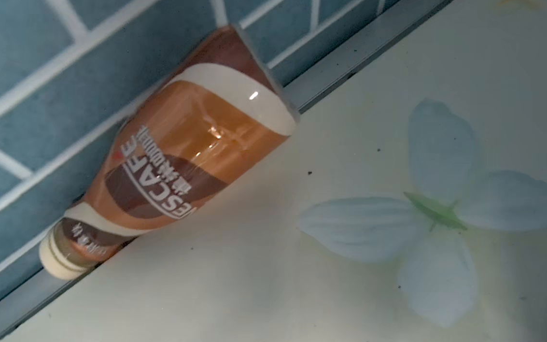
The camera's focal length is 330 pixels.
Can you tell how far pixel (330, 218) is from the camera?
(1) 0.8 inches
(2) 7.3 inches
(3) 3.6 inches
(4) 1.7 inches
(2) 7.3 inches
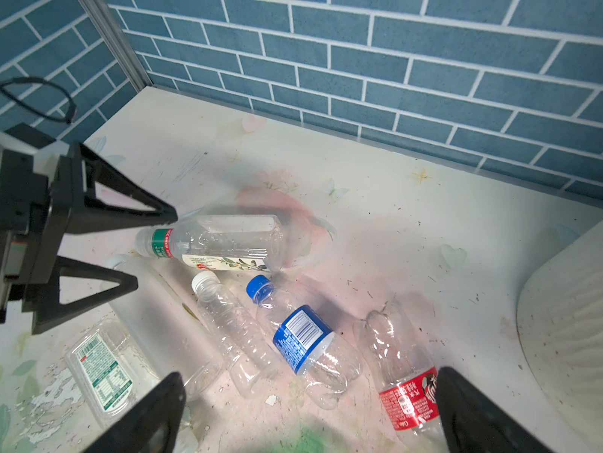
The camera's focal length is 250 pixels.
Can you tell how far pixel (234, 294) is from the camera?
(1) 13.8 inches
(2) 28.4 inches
(1) 13.8 inches
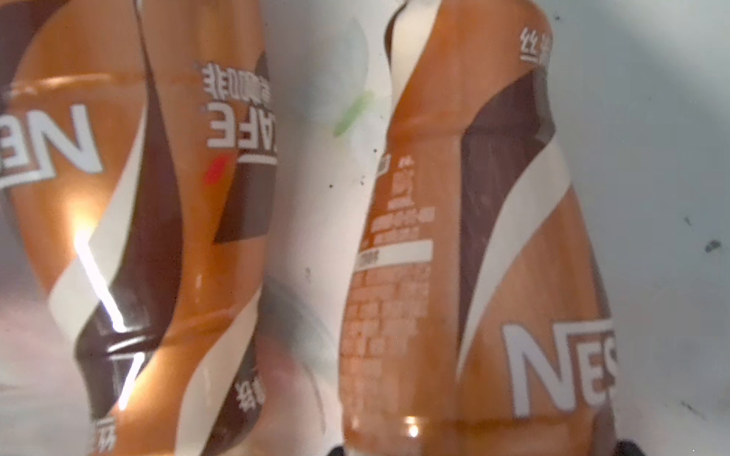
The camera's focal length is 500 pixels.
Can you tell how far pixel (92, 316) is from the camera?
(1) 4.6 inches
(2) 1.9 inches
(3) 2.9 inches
(1) 4.6 inches
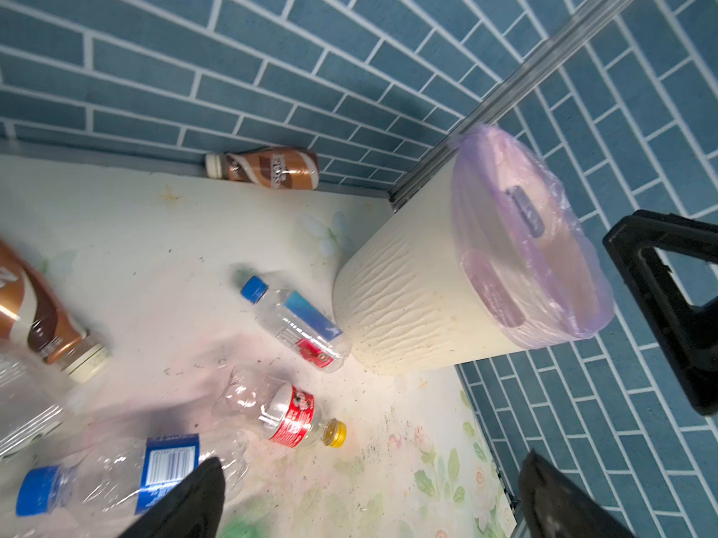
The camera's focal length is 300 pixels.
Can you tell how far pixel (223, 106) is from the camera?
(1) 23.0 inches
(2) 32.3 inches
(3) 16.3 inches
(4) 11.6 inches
(3) 16.3 inches
